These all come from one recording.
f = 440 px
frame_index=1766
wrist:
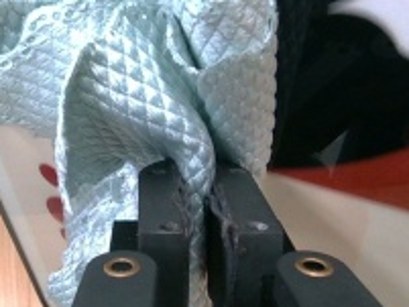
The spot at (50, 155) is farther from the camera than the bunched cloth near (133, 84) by 5.3 centimetres.
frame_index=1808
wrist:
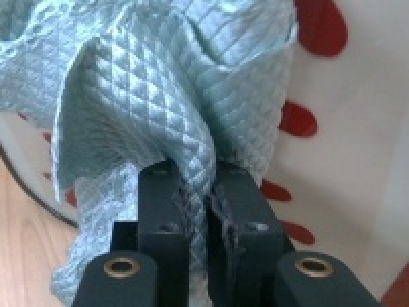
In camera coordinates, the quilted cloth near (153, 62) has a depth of 8.5 centimetres.
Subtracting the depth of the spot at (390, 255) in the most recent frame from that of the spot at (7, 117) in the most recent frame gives 3.2 centimetres.
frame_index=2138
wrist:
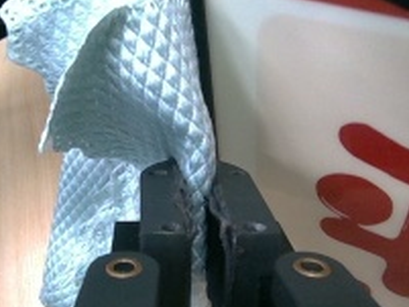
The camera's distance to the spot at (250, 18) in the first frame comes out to 7.5 centimetres.
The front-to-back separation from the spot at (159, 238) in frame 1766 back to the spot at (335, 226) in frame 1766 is 3.3 centimetres.
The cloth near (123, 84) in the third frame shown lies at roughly 9.6 centimetres from the camera.
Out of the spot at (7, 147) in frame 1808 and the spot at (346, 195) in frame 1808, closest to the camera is the spot at (346, 195) in frame 1808.
